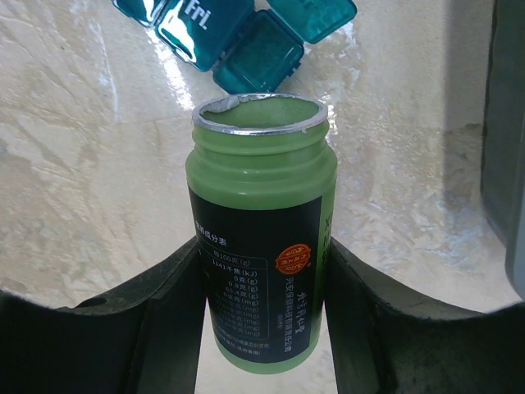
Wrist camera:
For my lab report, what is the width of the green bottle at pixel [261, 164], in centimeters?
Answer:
About 4.5 cm
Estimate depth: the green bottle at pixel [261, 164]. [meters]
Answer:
About 0.087 m
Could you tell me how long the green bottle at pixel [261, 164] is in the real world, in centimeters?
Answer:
About 10.6 cm
